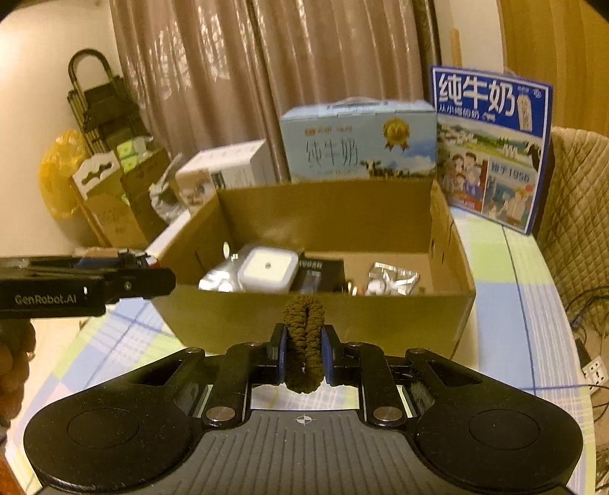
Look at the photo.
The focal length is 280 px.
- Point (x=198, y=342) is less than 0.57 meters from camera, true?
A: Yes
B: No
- A
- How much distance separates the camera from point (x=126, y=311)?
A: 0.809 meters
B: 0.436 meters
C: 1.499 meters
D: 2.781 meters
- B
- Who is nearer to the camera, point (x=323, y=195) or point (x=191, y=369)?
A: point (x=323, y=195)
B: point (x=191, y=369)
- B
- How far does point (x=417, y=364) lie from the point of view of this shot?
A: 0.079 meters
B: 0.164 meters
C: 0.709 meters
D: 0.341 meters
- A
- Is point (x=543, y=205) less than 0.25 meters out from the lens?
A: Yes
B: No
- B
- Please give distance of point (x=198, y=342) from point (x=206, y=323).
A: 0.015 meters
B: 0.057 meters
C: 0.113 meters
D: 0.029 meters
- B
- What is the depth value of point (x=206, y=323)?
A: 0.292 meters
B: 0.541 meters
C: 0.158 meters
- A
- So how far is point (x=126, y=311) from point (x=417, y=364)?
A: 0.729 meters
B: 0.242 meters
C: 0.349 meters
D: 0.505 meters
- D
